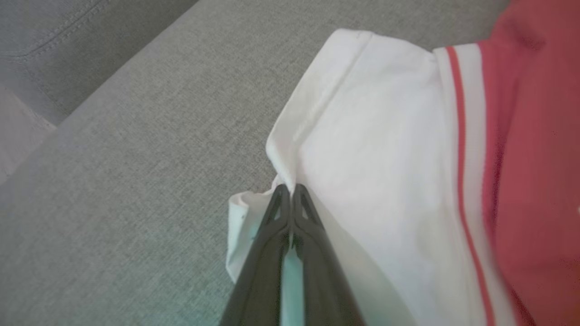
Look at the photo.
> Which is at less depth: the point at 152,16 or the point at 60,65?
The point at 60,65
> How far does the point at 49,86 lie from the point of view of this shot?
23 cm
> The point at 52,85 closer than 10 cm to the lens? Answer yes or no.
No
